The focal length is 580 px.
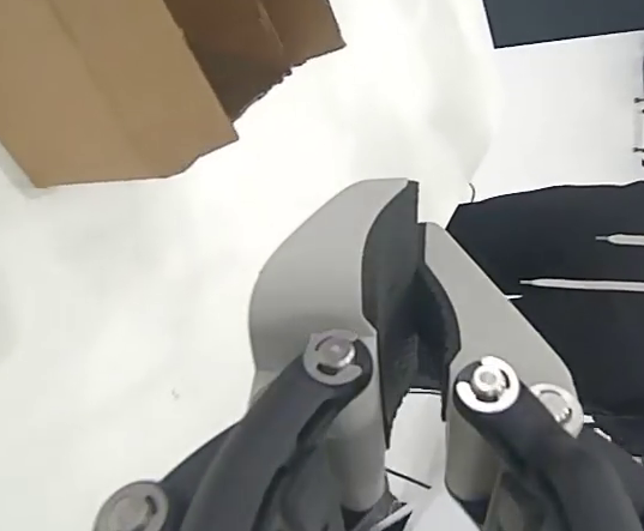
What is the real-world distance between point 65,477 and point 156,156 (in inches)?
5.89

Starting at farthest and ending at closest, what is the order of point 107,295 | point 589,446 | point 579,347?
point 579,347, point 107,295, point 589,446

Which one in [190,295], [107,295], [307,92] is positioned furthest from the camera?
[307,92]

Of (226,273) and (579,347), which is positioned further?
(579,347)

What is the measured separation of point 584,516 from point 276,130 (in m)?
0.313

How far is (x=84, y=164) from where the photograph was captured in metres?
0.218

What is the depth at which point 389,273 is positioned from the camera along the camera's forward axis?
0.366 feet

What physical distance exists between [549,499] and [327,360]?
37 millimetres

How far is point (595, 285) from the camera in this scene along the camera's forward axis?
30.48 inches

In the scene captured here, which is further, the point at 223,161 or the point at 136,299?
the point at 223,161

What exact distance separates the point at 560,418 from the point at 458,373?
0.056ft

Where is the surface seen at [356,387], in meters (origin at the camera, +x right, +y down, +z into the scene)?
(0.005, 0.019, 0.089)

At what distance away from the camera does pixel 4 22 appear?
182mm

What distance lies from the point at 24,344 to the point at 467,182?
0.431 m

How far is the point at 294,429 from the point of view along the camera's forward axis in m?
0.082

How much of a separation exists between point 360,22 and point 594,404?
613 millimetres

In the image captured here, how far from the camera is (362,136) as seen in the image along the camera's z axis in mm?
421

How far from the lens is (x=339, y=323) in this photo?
0.328ft

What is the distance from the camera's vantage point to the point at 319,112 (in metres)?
0.383

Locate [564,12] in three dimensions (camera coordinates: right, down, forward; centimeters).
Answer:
(48.1, -50.8, 106.2)

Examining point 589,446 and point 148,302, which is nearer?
point 589,446

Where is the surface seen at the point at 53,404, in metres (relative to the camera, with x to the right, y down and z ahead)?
(-0.109, 0.057, 0.254)

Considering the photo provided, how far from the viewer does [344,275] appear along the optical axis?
10.2 centimetres
